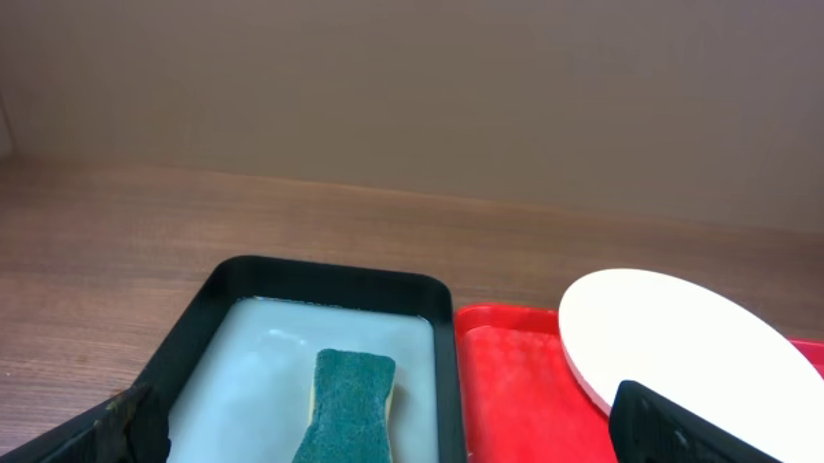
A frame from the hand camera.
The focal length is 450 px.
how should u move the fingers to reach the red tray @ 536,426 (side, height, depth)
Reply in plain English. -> 99 mm to the right, 166 mm down and 145 mm forward, gripper frame.
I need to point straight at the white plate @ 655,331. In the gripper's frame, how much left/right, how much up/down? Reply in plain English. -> The alignment correction needed for the white plate @ 655,331 in gripper coordinates is 226 mm to the right and 157 mm down.
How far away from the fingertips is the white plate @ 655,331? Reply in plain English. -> About 363 mm straight-line.
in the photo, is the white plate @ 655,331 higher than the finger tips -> Yes.
